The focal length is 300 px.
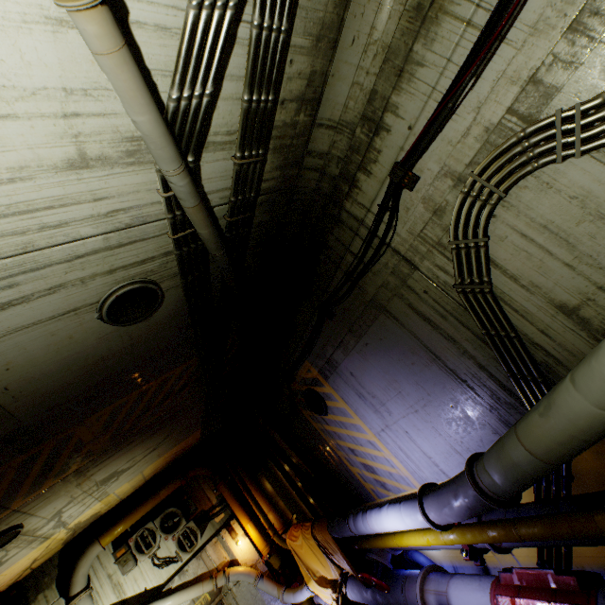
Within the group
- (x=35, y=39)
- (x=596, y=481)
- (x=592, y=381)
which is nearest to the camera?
(x=35, y=39)

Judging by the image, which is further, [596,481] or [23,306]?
[596,481]

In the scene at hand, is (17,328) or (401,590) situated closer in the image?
(17,328)

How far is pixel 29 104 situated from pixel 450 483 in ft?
19.8

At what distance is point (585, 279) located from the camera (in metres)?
3.15

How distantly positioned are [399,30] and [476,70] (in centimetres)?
105

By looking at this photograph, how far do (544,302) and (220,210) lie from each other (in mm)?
4146

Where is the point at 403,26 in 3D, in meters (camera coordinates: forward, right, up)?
(3.37, 1.12, 3.07)

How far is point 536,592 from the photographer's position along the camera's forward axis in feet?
13.4

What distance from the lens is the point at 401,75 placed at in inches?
141

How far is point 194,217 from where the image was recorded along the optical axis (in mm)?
3545

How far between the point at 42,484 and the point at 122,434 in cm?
152

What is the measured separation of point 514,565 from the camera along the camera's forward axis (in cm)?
541

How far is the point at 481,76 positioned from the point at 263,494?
43.9 ft

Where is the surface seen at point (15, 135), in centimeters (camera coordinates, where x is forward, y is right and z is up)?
(218, -207, 120)

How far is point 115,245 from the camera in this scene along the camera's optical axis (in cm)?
337

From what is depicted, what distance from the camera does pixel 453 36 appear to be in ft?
10.2

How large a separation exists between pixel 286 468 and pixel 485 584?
311 inches

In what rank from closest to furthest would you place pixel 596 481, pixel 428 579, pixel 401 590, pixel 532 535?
1. pixel 532 535
2. pixel 596 481
3. pixel 428 579
4. pixel 401 590

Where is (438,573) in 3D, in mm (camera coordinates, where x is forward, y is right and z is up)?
(5973, 2678, -5347)

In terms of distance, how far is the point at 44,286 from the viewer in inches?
124

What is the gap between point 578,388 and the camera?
2576mm

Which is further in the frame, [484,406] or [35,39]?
[484,406]
